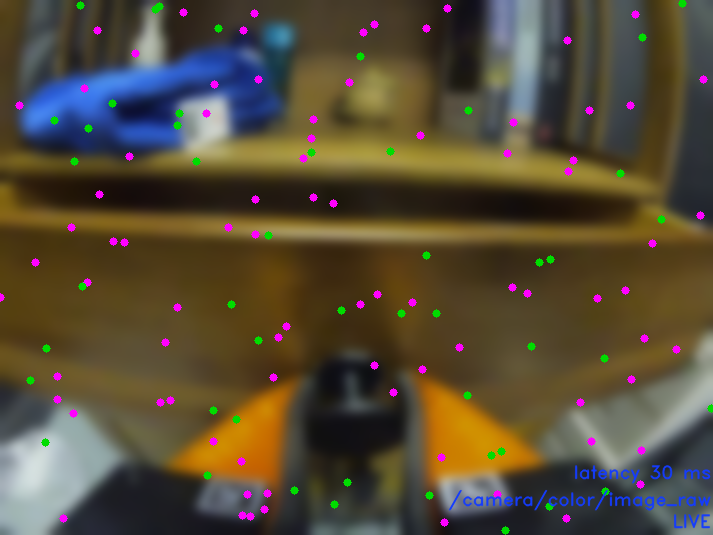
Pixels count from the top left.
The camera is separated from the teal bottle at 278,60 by 18 inches.
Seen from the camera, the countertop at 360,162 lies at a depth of 10 inches.
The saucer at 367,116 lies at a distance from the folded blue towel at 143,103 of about 15 inches.
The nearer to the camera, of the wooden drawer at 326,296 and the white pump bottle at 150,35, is the wooden drawer.
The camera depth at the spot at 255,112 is 13 inches.
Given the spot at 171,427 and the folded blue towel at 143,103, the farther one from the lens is the folded blue towel at 143,103.
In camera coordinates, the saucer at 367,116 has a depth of 21 inches.
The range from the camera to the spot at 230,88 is 11 inches.
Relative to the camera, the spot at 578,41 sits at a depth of 14 inches.
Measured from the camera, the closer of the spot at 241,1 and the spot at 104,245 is the spot at 104,245.
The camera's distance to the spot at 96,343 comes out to 5 inches.
